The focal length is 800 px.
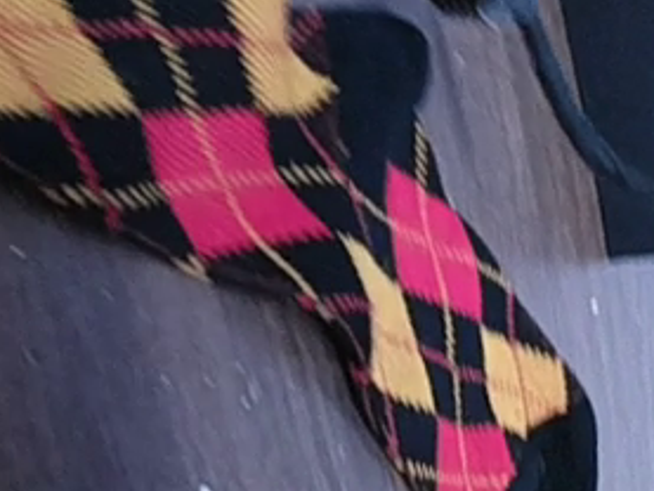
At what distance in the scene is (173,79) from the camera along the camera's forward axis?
16.2 centimetres

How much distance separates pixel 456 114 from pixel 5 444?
0.180 metres

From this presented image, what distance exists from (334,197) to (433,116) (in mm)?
66

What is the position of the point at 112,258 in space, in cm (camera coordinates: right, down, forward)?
(-4.5, 0.3, 16.4)

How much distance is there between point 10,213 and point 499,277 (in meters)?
0.160

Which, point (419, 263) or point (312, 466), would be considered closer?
point (312, 466)

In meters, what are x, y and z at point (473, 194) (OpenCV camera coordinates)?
(0.049, -0.017, 0.267)

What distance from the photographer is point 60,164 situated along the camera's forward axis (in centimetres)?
14.8

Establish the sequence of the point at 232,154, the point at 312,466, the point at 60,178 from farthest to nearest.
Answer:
1. the point at 312,466
2. the point at 232,154
3. the point at 60,178

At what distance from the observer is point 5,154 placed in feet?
0.462

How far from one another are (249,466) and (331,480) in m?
0.029

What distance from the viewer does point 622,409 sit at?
1.145 ft

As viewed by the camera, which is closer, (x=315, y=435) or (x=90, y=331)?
(x=90, y=331)

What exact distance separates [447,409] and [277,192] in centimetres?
9.0

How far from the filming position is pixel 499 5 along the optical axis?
0.163 m

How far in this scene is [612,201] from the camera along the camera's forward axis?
1.115 ft

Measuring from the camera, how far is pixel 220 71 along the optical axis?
17.0 cm

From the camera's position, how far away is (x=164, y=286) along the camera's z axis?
0.569ft

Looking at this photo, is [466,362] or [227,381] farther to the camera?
[466,362]

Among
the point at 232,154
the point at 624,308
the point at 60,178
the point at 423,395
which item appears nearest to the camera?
the point at 60,178

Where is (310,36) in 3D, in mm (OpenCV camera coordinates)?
(-4, -55, 206)

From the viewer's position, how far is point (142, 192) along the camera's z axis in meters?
0.163
